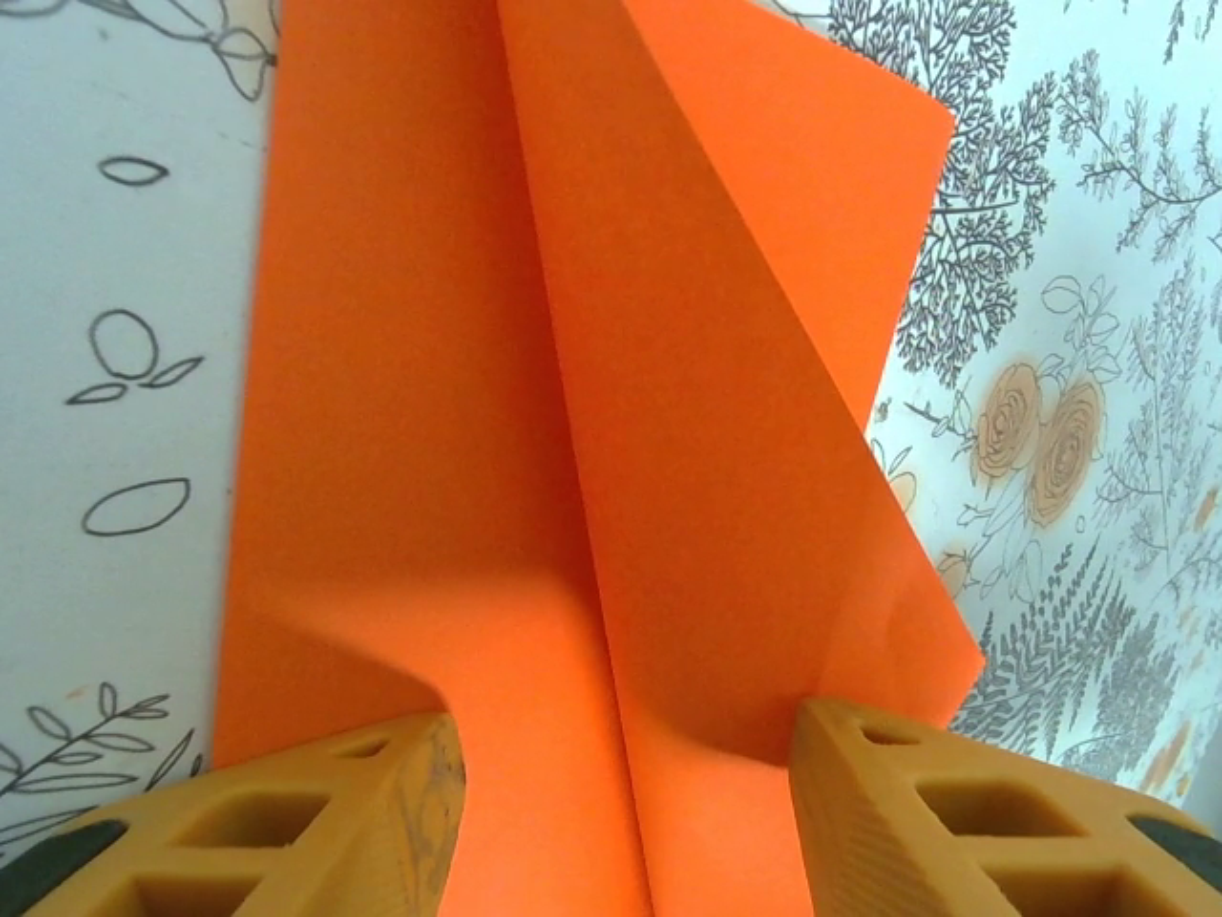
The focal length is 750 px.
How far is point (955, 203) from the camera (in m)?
0.13
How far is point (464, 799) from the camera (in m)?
0.10
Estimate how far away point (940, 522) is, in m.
0.16
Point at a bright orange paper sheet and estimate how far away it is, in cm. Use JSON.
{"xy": [596, 243], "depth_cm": 7.6}
